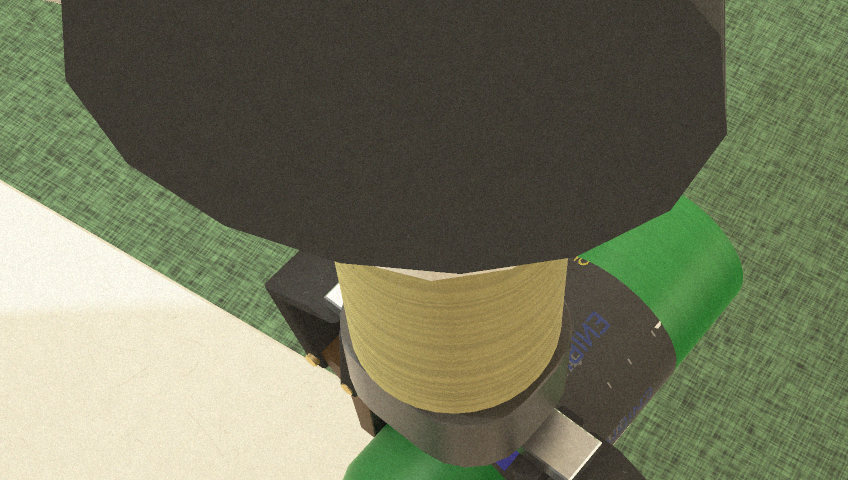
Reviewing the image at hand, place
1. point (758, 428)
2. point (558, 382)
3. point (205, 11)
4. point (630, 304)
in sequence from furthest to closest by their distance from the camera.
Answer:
point (758, 428)
point (630, 304)
point (558, 382)
point (205, 11)

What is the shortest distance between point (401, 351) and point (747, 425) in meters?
1.252

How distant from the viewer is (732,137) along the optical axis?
1669 mm

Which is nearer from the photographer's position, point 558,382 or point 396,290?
point 396,290

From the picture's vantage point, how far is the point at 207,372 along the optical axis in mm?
580

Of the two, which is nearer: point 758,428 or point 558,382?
point 558,382

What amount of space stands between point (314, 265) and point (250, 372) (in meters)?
0.219

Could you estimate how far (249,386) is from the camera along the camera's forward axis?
0.576m

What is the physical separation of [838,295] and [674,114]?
4.808ft

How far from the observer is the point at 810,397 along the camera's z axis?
147.7 cm

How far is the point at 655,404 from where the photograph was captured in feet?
4.835

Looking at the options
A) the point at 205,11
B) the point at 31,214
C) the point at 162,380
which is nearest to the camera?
the point at 205,11

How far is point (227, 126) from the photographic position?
0.175 meters

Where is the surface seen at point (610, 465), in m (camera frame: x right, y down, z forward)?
(0.049, 0.059, 0.331)

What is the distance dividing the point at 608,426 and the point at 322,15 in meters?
0.276

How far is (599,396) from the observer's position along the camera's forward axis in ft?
1.314

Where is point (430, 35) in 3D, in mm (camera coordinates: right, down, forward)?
(1, -25, 154)

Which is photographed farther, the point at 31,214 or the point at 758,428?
the point at 758,428

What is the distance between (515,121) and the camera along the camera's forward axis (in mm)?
167

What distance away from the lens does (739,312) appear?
5.037 ft

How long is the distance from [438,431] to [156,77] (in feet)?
0.532

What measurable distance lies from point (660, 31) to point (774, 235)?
4.921ft

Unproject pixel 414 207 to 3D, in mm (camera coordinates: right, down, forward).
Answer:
(-1, -5, 188)
